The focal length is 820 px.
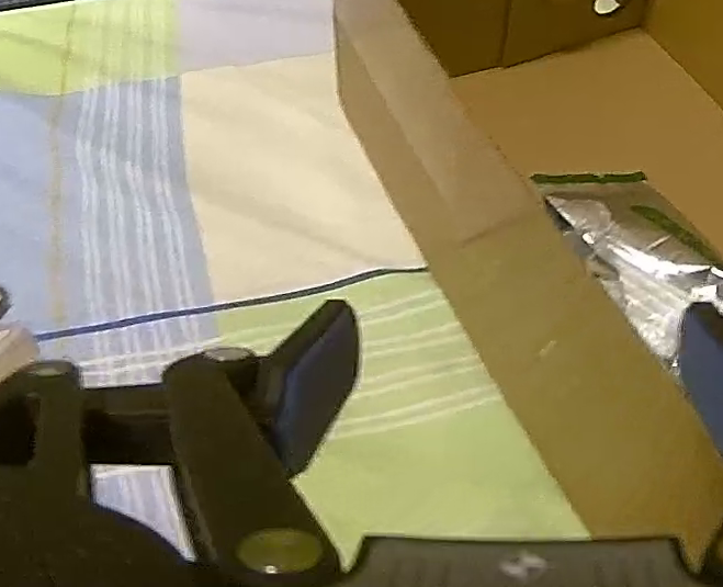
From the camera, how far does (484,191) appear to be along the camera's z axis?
27.7 centimetres

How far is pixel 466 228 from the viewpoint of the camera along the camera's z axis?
31.1cm

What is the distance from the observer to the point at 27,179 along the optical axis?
42.6 cm

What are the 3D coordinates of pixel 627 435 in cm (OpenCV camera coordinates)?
(7.8, 4.5, 23.9)

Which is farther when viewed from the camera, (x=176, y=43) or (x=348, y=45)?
(x=176, y=43)

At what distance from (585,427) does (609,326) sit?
0.198 feet

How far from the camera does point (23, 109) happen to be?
45.7 cm

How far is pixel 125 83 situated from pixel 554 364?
1.061ft

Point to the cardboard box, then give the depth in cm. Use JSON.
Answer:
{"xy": [426, 127], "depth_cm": 31.3}

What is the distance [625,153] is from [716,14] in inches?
3.93

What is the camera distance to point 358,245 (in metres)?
0.400

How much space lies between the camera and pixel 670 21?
46.1cm

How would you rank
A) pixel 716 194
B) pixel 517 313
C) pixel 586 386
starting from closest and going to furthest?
pixel 586 386
pixel 517 313
pixel 716 194

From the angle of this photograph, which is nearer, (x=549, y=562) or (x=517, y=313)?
(x=549, y=562)

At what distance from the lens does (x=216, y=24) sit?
504 millimetres

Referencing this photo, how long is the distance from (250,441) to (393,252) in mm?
314

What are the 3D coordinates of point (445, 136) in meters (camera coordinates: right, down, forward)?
(0.031, -0.057, 0.296)

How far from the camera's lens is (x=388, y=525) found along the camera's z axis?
32.0cm
